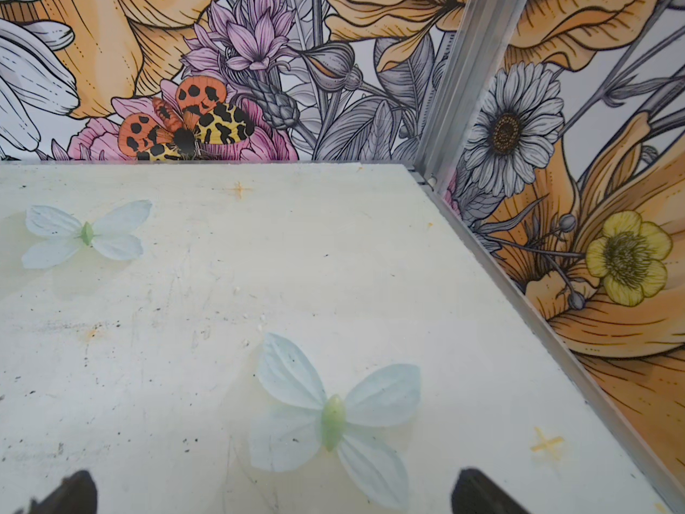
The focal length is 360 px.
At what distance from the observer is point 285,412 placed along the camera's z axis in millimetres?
205

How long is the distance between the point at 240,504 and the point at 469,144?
1.452ft

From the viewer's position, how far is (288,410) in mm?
206

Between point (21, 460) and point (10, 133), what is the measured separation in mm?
343

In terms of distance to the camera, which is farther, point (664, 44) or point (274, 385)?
point (664, 44)

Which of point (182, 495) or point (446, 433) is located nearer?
point (182, 495)

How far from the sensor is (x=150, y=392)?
0.631ft

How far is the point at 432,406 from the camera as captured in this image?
23.3cm

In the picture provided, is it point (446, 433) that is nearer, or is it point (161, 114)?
point (446, 433)

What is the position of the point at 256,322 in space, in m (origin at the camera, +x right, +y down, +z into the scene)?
(-0.061, 0.044, 0.245)

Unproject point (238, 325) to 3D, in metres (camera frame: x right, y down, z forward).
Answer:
(-0.073, 0.045, 0.241)

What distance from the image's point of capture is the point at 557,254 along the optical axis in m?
0.377

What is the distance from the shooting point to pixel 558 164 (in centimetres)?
37.8

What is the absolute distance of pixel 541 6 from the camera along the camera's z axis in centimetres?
39.4

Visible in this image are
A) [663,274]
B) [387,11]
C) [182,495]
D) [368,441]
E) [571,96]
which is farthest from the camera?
[387,11]

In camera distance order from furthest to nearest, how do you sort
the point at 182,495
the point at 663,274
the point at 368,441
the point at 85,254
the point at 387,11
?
the point at 387,11
the point at 663,274
the point at 85,254
the point at 368,441
the point at 182,495

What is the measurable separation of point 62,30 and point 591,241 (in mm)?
502

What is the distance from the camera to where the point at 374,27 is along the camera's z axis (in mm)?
408

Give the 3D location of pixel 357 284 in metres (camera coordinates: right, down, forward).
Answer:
(0.009, 0.021, 0.294)

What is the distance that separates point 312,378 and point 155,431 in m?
0.095

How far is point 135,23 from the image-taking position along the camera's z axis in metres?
0.326

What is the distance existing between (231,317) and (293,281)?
5.9 centimetres

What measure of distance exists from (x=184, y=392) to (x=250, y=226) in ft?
0.514
